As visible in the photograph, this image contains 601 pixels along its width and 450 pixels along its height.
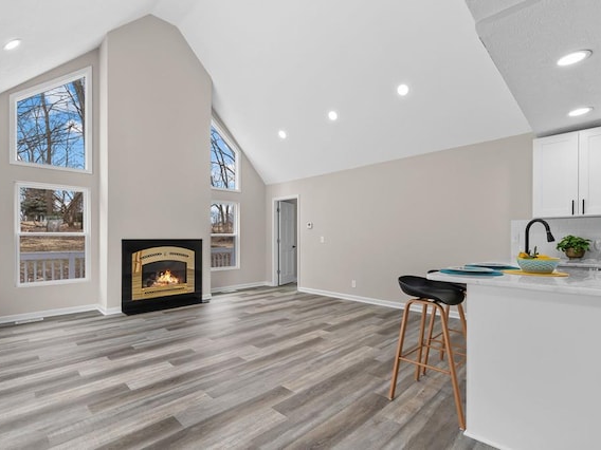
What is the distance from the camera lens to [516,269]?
7.93 ft

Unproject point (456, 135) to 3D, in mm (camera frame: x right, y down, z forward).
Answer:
(2150, -1236, 4610)

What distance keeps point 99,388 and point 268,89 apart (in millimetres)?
4747

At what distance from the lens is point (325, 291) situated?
21.1 ft

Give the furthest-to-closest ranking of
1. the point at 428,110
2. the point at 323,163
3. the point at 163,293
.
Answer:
1. the point at 323,163
2. the point at 163,293
3. the point at 428,110

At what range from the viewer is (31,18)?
9.14 feet

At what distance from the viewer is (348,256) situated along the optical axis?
603 centimetres

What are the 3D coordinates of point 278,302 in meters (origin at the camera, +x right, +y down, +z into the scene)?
(-0.39, 1.36, 5.70)

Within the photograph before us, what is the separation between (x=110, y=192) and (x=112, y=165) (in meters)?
0.42

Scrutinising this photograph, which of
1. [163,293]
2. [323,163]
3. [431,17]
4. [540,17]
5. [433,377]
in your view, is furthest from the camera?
[323,163]

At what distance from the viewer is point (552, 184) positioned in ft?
12.3

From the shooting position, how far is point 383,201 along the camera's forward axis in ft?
18.2

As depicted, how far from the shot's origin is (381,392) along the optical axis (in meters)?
2.53

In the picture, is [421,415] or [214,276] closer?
[421,415]

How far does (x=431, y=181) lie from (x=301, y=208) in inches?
108

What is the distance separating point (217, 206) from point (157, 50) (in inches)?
120

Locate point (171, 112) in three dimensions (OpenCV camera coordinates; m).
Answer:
(-2.17, -1.90, 5.44)

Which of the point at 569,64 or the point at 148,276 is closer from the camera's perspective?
the point at 569,64

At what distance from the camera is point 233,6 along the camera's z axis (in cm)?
457

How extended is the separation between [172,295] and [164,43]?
13.7 feet

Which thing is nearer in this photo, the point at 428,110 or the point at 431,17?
the point at 431,17

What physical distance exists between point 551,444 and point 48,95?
6.69 m

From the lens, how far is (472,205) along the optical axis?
460 centimetres
